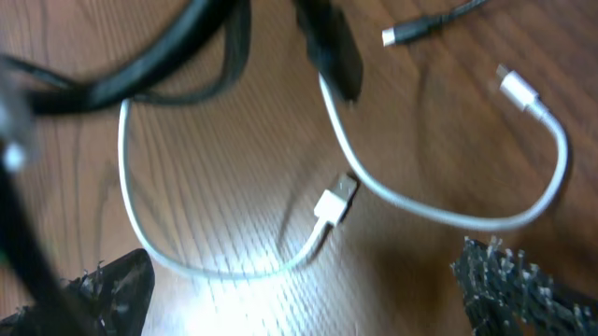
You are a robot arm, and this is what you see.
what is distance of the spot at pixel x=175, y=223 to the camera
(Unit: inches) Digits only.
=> 8.1
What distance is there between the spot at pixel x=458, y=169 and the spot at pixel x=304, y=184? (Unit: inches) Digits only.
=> 3.2
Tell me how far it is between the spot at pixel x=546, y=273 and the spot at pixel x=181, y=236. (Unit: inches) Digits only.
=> 7.8
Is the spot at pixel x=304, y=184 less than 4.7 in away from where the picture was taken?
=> no
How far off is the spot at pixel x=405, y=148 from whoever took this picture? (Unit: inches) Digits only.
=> 6.5
